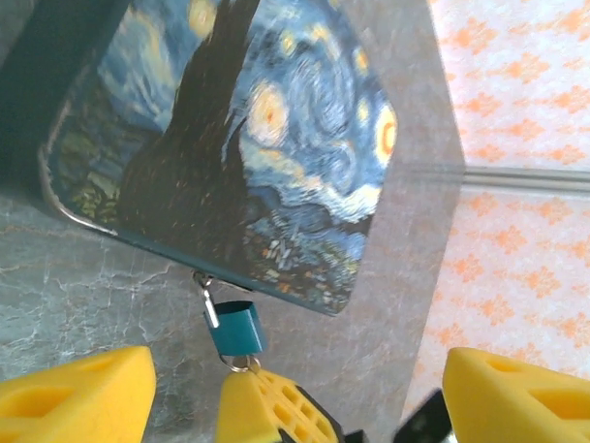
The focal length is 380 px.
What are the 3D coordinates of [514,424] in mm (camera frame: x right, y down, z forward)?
(38, 35, 65)

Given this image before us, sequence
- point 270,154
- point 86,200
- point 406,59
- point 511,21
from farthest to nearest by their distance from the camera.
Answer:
point 511,21 > point 406,59 > point 270,154 > point 86,200

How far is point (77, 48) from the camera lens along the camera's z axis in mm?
91

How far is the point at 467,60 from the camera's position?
0.561 metres

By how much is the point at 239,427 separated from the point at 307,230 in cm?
9.6

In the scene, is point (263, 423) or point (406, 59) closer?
point (263, 423)

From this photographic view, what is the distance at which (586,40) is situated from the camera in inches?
18.76

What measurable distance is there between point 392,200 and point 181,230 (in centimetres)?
36.7

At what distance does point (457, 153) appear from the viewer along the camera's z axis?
0.680 meters

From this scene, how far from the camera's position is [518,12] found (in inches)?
18.57

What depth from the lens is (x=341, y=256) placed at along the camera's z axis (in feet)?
0.677

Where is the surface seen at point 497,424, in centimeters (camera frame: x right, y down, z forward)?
(3.8, 3.8, 7.1)

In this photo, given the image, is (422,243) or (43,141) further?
(422,243)

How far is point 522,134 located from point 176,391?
0.694m

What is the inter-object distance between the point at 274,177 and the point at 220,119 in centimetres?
3.5

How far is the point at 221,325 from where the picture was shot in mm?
184

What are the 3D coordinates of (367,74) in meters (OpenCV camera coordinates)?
(0.038, -0.077, 0.198)

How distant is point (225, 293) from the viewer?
24.2 centimetres

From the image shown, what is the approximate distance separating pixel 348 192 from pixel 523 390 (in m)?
0.141

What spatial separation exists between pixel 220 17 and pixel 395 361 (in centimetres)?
53.5

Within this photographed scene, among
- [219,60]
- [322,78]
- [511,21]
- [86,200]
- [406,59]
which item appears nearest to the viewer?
[86,200]

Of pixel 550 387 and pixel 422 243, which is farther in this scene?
pixel 422 243

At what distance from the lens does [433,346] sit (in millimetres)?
717
